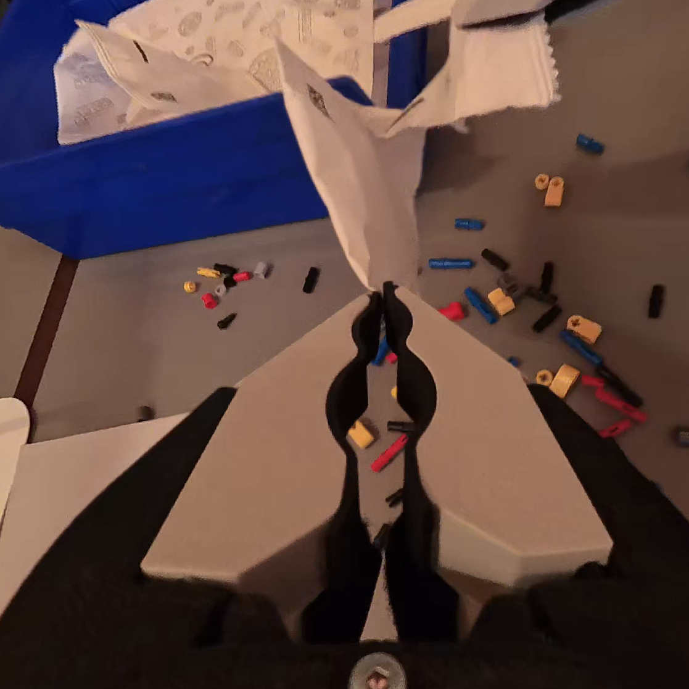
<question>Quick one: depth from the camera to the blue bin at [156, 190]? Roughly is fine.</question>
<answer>31cm</answer>
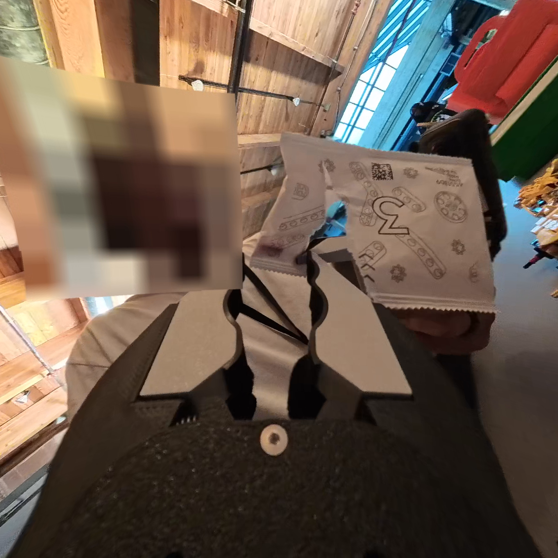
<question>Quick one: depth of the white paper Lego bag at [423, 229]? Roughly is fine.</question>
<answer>12cm</answer>
